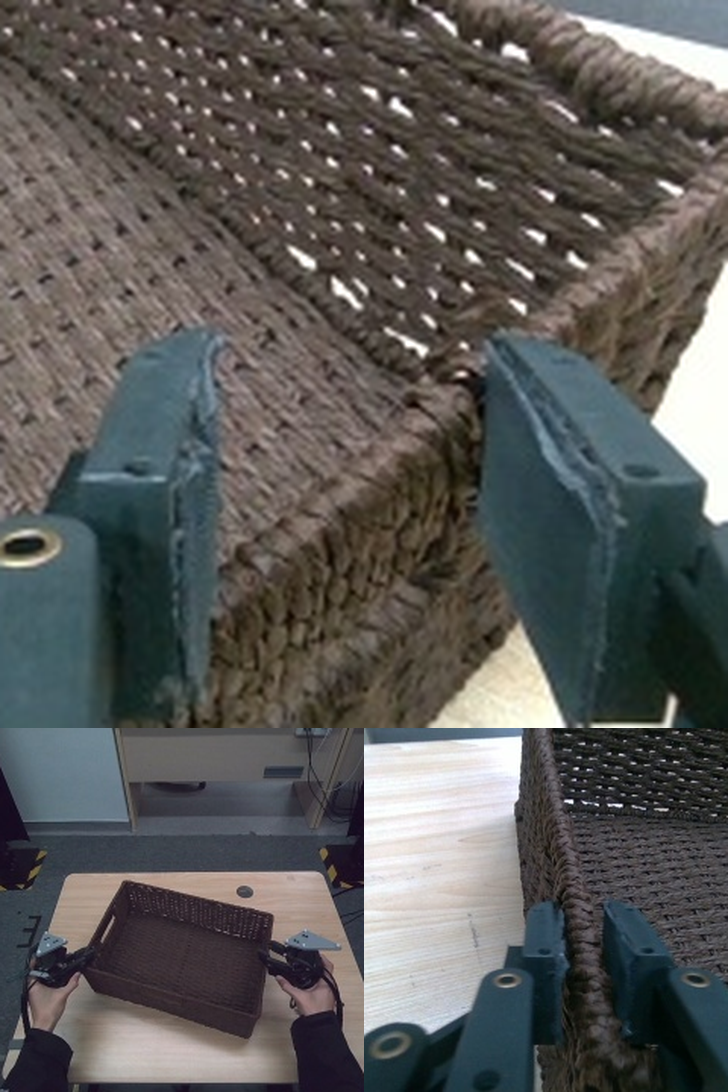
In this photo, of pixel 674,402 and pixel 612,188, the one closer to the camera is pixel 612,188.
The distance from pixel 212,616 to pixel 310,167 is 8 in.
The camera depth at pixel 212,616 is 3 in.
In camera coordinates, pixel 42,75 has a depth of 14 in.
